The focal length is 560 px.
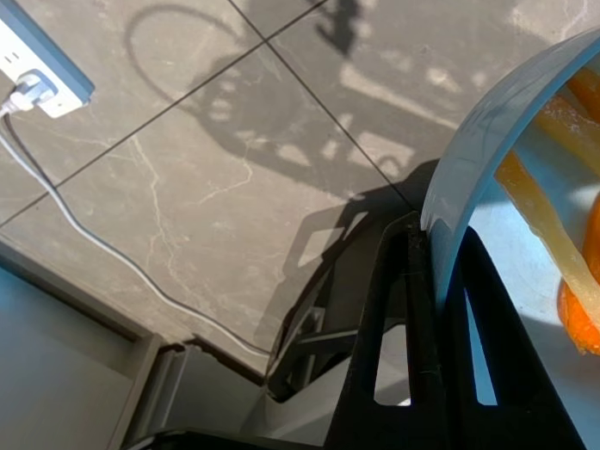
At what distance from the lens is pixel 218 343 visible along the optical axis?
111.6 cm

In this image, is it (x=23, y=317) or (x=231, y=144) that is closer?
(x=231, y=144)

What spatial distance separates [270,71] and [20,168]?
0.412m

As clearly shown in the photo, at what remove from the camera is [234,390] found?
1.167m

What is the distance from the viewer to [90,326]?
3.626ft

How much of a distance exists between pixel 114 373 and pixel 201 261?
11.73 inches

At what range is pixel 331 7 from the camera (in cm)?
56.2

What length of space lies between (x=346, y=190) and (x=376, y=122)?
0.119m

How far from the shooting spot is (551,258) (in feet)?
0.438

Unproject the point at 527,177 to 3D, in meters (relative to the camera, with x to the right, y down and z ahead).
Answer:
(0.049, -0.010, 0.117)

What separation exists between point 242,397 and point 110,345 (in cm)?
27.7

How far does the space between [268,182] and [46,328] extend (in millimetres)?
540

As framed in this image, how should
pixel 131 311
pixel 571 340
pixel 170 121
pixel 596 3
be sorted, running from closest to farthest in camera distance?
pixel 571 340
pixel 596 3
pixel 170 121
pixel 131 311

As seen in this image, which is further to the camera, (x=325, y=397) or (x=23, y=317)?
(x=23, y=317)

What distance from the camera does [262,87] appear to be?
25.45 inches

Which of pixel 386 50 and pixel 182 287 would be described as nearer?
pixel 386 50

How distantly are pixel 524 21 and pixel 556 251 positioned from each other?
18.89 inches

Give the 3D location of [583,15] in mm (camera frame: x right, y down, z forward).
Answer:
(267, -199, 508)

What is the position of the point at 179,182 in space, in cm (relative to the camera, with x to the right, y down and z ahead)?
(-15.8, -5.6, 79.1)

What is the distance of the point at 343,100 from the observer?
637mm

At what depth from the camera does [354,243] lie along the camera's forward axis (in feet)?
2.464

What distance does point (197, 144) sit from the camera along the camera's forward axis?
732mm

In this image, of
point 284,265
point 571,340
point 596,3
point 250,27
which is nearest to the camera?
point 571,340
